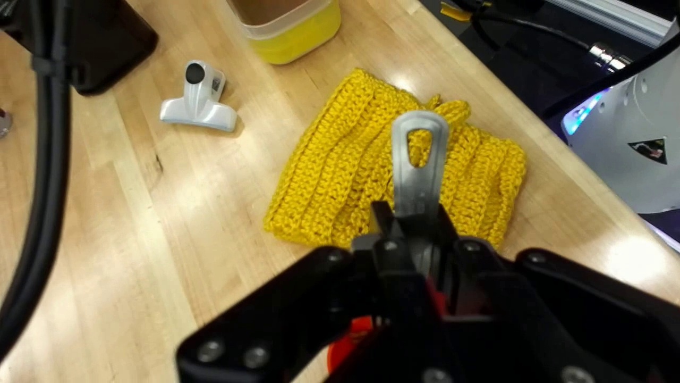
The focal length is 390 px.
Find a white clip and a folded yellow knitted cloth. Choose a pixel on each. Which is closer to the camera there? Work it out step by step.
White clip: at (199, 101), depth ≈ 40.8 cm
Folded yellow knitted cloth: at (340, 180), depth ≈ 32.4 cm
Comparison: 32.4 < 40.8
Closer to the camera: folded yellow knitted cloth
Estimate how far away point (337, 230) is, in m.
0.31
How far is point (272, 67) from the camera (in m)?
0.44
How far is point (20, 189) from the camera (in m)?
0.46
